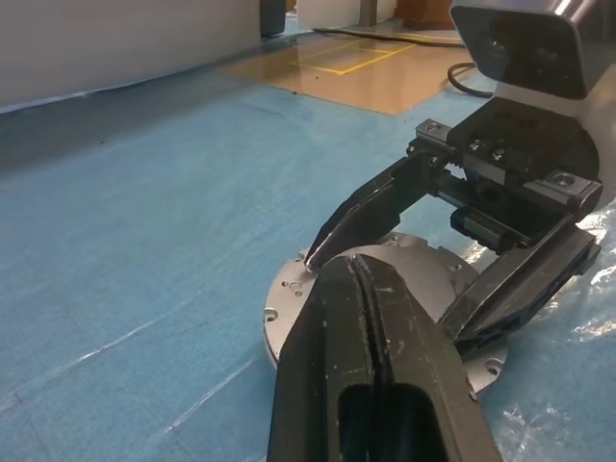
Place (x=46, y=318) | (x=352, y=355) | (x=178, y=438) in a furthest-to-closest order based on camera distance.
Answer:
(x=46, y=318), (x=178, y=438), (x=352, y=355)

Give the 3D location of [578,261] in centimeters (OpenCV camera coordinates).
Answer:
(9.2, 0.9, 12.9)

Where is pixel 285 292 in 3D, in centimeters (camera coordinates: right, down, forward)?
(-1.2, 2.6, 16.8)

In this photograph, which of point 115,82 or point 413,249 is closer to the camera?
point 413,249

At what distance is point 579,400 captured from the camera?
165 mm

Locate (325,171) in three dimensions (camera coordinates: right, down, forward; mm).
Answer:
(12, -55, 330)

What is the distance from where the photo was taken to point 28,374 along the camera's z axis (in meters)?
0.17

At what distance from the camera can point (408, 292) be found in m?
0.08

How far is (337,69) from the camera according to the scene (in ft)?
1.96

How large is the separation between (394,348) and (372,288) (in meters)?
0.02

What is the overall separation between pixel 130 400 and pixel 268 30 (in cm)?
80.6

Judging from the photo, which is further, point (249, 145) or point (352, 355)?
point (249, 145)

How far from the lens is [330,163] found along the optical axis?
0.34 meters

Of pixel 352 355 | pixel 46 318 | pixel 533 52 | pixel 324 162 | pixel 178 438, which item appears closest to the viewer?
pixel 352 355

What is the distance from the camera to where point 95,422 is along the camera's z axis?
0.510ft

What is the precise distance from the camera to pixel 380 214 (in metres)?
0.17

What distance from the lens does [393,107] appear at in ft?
1.49

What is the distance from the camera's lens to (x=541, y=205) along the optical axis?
0.441 ft

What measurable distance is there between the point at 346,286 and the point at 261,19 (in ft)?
2.67

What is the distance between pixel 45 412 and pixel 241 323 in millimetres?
91

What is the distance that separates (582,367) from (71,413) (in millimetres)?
233

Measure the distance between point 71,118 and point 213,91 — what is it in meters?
0.18
